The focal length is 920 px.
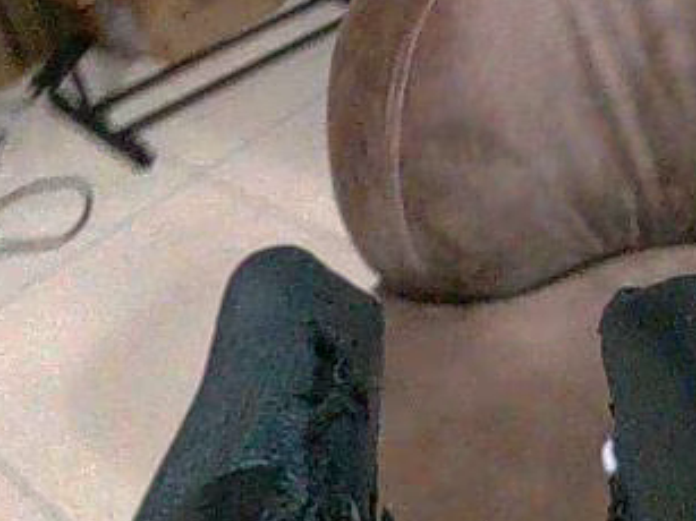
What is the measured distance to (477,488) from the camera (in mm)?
569

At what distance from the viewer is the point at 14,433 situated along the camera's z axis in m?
1.236

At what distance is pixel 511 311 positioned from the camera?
692 millimetres

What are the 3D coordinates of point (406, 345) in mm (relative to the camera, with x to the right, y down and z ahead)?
(46, 63, 690)

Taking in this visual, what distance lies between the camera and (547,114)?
25.46 inches

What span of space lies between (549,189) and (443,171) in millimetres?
87

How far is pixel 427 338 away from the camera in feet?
2.266

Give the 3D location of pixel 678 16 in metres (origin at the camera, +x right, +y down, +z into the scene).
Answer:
(0.236, -0.174, 0.631)

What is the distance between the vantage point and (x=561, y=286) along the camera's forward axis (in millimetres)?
708

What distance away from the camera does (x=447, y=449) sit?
1.964 feet

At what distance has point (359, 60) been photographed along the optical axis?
0.644 m

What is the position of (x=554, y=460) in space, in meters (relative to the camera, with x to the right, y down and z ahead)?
(0.129, 0.124, 0.567)

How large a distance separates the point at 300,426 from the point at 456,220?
594 millimetres

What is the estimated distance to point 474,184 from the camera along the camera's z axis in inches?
25.55
